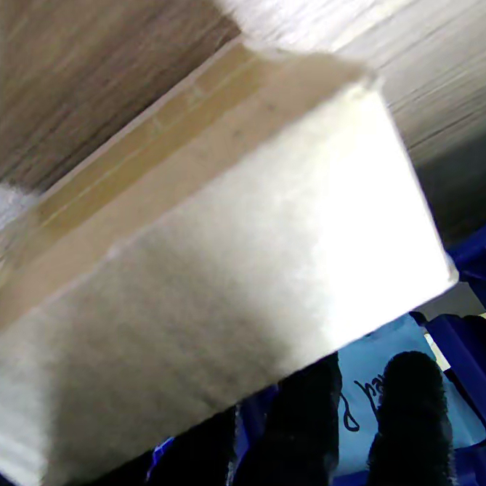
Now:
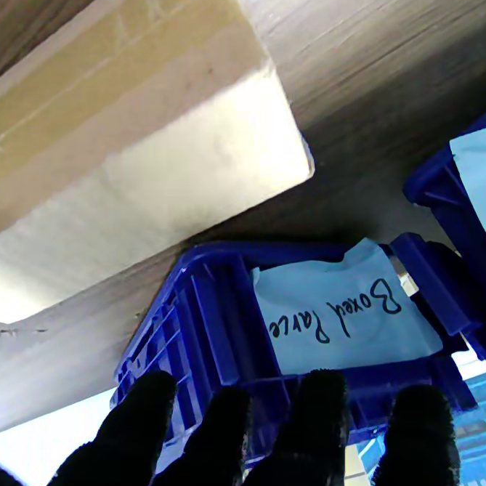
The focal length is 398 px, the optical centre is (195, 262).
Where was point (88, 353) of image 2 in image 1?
hidden
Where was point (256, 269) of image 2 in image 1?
hidden
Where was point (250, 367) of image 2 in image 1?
hidden
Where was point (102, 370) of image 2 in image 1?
hidden
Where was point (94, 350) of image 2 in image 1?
hidden
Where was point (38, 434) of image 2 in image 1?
hidden
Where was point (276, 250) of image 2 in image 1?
hidden
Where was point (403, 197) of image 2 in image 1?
hidden
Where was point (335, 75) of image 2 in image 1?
hidden
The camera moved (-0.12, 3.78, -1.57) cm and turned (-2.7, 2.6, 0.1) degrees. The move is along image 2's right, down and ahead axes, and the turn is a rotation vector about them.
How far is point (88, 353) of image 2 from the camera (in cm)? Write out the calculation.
In image 1: hidden, so can't triangulate
Depth by eye ~ 42.6 cm
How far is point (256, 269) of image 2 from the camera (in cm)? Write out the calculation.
In image 1: hidden, so can't triangulate
Depth by eye ~ 27.6 cm
